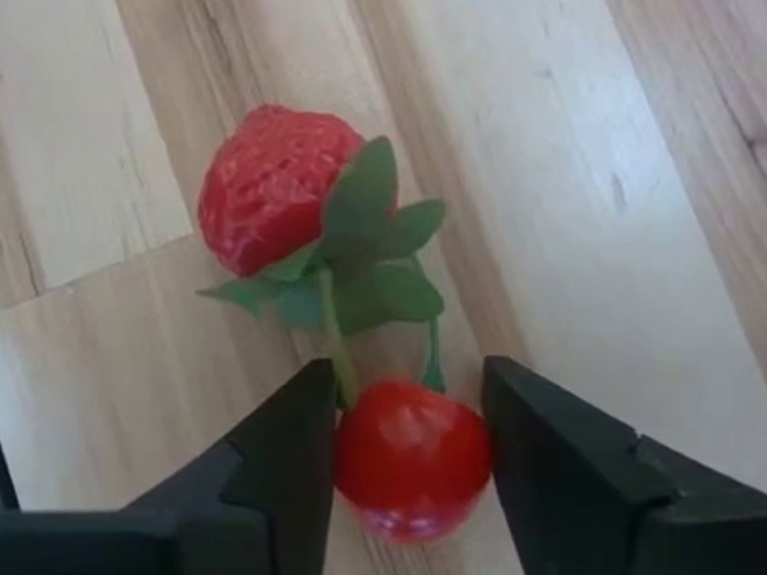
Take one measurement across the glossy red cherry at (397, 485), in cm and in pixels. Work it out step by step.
Actual size ≈ 2.4 cm
Edges: (375, 535), (439, 393)
Size in pixels = √((439 − 375)² + (535 − 393)²) = 156 px
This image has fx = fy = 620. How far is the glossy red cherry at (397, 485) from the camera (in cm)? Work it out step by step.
Distance = focal length × actual size ÷ size in pixels = 620 × 2.4 ÷ 156 = 9.5 cm
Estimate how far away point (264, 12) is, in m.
0.121
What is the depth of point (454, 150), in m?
0.115
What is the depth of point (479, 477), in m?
0.095
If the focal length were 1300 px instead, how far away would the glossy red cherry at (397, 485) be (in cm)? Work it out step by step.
Distance = focal length × actual size ÷ size in pixels = 1300 × 2.4 ÷ 156 = 20.0 cm
